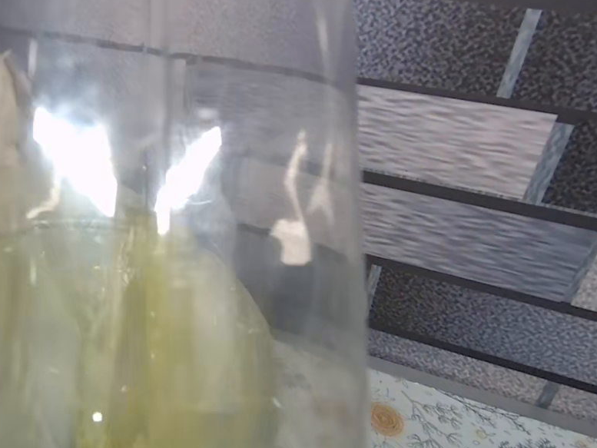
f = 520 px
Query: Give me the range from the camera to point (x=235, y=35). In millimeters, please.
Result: 61 mm
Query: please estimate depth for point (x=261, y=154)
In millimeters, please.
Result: 61 mm
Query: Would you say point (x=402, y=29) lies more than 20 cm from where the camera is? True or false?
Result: true
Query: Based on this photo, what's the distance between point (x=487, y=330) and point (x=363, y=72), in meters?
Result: 0.310 m
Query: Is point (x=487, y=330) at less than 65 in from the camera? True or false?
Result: true
